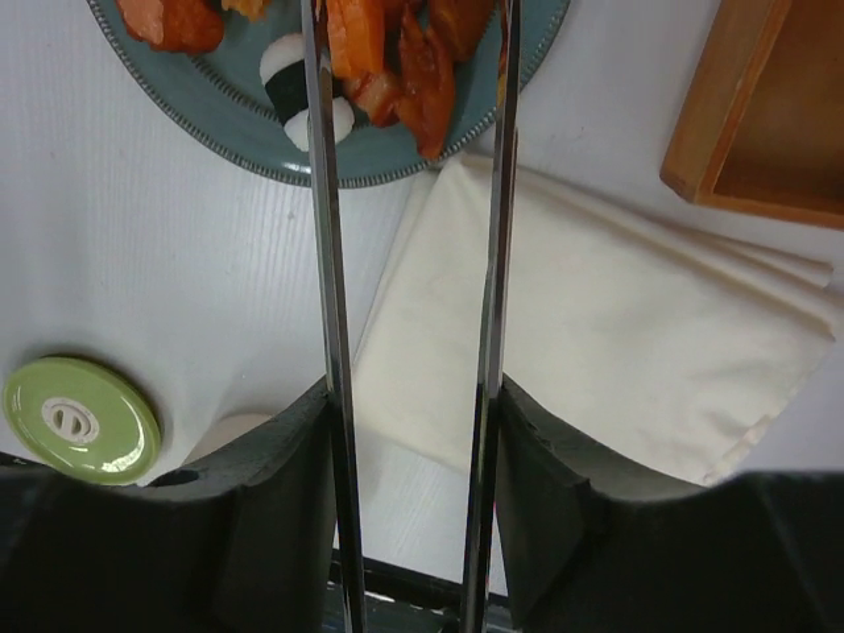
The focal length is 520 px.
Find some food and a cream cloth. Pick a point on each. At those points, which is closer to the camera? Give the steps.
Food: pixel (172, 25), depth ≈ 21.7 cm
Cream cloth: pixel (666, 339), depth ≈ 27.8 cm
Compare the depths: 21.7 < 27.8
Closer to the camera: food
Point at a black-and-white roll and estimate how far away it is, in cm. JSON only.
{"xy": [282, 60], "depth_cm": 21.9}
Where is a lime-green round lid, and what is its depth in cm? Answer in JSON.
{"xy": [71, 409], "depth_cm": 36.9}
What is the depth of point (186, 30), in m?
0.22
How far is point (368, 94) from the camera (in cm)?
23.0
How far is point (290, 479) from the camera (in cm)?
7.7
